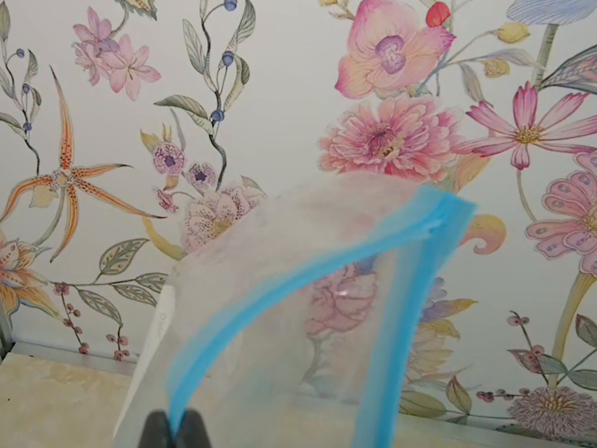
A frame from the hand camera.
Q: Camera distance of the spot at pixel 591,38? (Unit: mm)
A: 432
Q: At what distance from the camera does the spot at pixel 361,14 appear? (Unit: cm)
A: 41.4
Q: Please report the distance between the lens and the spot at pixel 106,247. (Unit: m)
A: 0.568
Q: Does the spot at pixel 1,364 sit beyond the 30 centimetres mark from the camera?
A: yes
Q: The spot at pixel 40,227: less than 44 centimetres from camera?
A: no
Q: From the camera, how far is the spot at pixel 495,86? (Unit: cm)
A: 45.2
